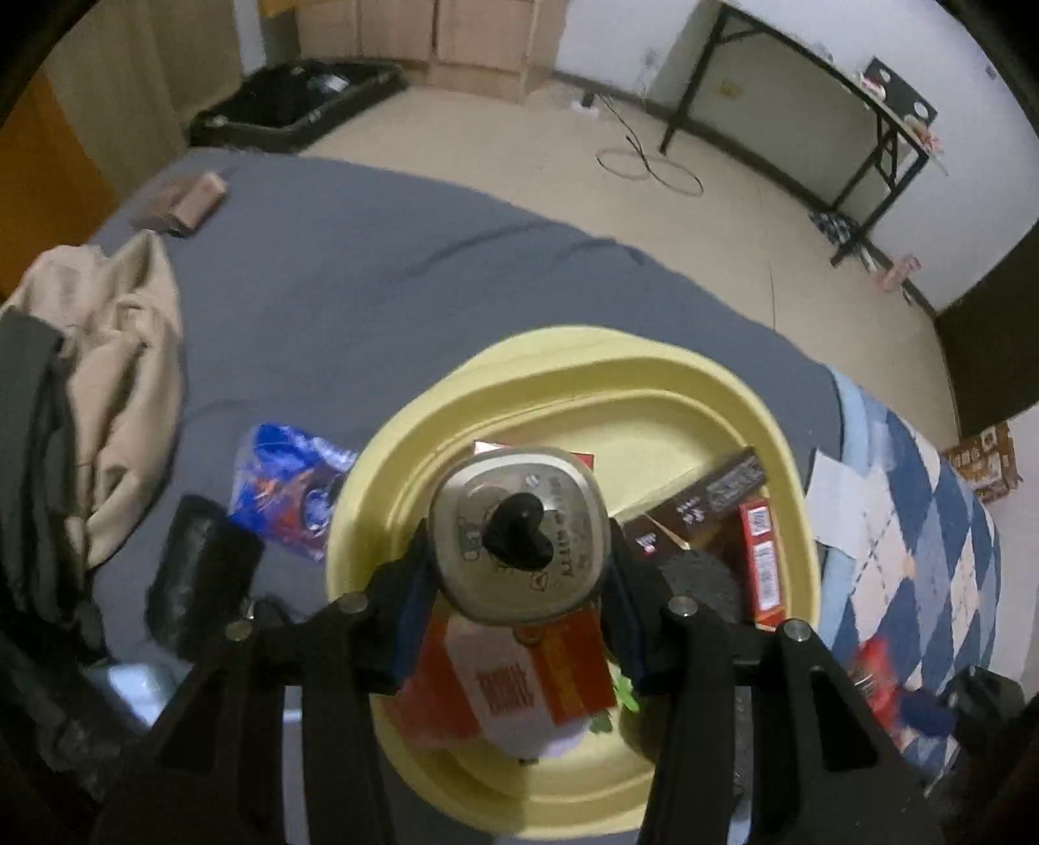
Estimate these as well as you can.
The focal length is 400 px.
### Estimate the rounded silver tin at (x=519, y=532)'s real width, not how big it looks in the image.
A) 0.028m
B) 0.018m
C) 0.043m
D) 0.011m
C

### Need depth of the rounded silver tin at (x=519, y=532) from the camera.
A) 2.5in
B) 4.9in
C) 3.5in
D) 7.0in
C

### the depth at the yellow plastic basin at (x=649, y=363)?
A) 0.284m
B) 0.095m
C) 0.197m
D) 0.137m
C

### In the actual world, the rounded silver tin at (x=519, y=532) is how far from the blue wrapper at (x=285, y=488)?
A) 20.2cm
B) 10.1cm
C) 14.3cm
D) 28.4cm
C

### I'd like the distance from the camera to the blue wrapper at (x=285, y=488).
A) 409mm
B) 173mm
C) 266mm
B

